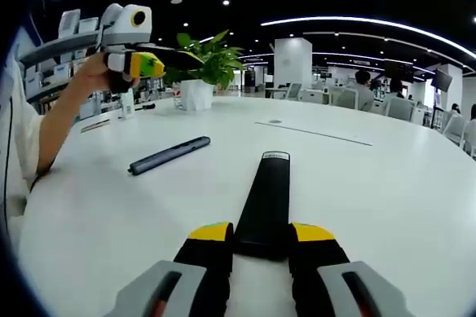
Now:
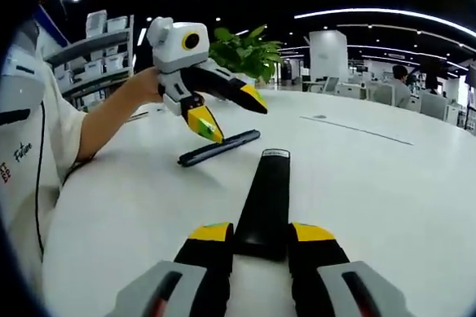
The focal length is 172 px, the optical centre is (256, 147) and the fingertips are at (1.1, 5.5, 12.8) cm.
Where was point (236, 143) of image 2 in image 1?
[186, 149]
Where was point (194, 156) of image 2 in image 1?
[145, 163]
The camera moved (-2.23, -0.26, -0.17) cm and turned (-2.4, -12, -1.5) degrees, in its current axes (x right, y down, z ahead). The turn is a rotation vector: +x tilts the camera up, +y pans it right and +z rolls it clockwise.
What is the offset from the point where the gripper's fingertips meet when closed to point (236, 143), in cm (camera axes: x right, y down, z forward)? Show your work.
In image 1: (186, 149)
Lens distortion: too large to triangulate
Depth ≈ 27.6 cm
Right of the camera = (x - centre x) × depth / focal length = (236 - 256) × 27.6 / 172 = -3.2 cm
Down from the camera = (y - centre y) × depth / focal length = (143 - 147) × 27.6 / 172 = -0.6 cm
Offset = (right, down, depth) - fingertips = (-3.2, -0.6, 27.6) - (1.1, 5.5, 12.8) = (-4.3, -6.1, 14.8) cm
Would the fingertips close on that exact spot? no
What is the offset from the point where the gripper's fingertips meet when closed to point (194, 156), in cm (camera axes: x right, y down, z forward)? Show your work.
In image 1: (145, 163)
Lens distortion: too large to triangulate
Depth ≈ 23.0 cm
Right of the camera ≈ -8.7 cm
Down from the camera ≈ 1.2 cm
Offset = (right, down, depth) - fingertips = (-8.7, 1.2, 23.0) - (1.1, 5.5, 12.8) = (-9.8, -4.3, 10.2) cm
Would the fingertips close on that exact spot? no
